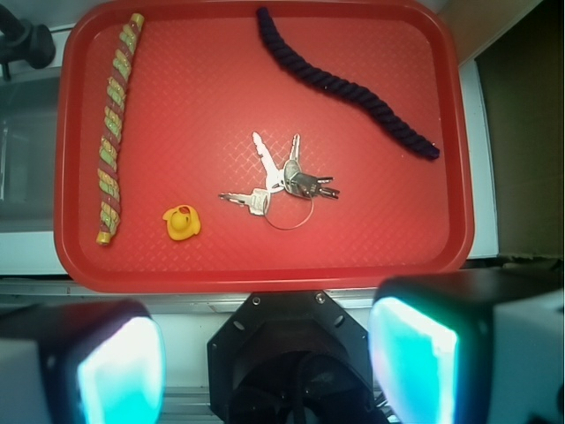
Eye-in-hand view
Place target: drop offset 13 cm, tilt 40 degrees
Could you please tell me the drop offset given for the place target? The drop offset is 13 cm.
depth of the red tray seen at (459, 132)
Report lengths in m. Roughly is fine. I'd say 0.29 m.
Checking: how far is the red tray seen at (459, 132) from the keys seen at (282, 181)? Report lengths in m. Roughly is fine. Close to 0.19 m.
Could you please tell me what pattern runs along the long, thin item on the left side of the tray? Twisted spiral stripes
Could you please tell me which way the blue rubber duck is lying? The duck is yellow, not blue.
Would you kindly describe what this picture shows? A tray holds two twisted rope-like items, a bunch of keys on a ring and a small toy duck, with parts of a gripper visible at the bottom.
